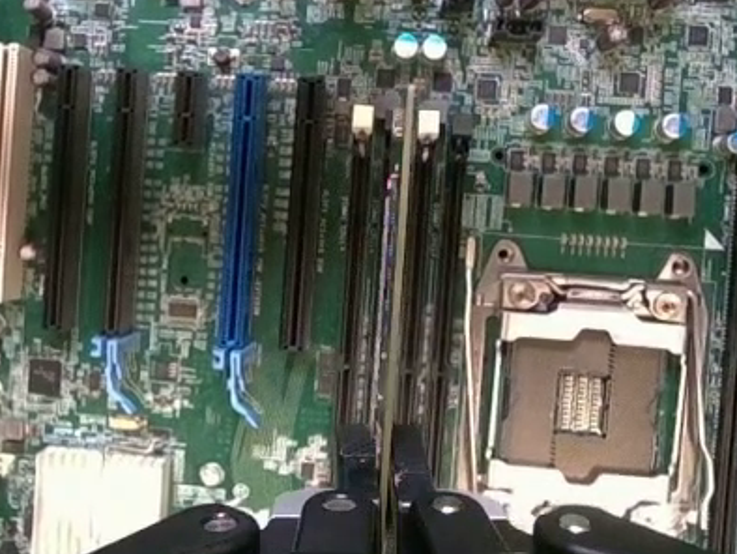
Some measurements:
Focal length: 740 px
The camera depth at the open CPU socket located at x=580, y=390 is 24.8 cm.
Relative to the camera, the point at x=167, y=0 sits at a depth of 24.2 cm.
The distance from the camera to the point at x=83, y=191 is 24.4 cm.
The camera sees the point at x=42, y=246 at a depth of 24.6 cm.
Along the camera's viewing axis, the point at x=367, y=418 is 24.8 cm out.
The camera depth at the point at x=161, y=322 is 25.0 cm.
